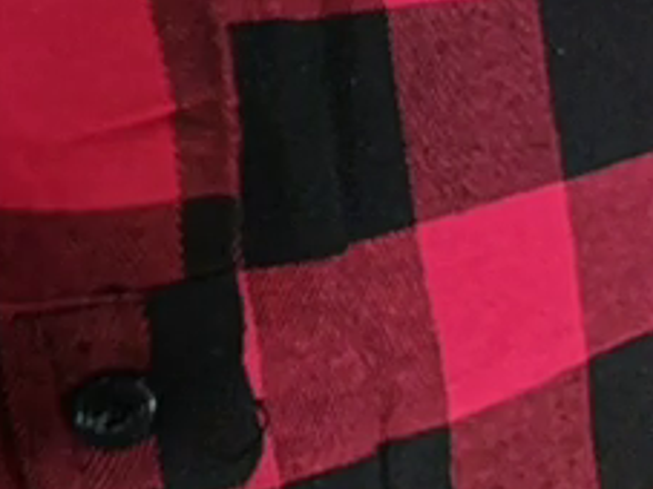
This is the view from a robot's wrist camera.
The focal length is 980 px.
Operator: Would you be wrong to say the black button at (113, 407) is in neither the centre nor the left of the picture?
Robot: yes
Operator: To slide the black button at (113, 407) toward the centre of the photo, which side of it should I push, left or right?
Robot: left
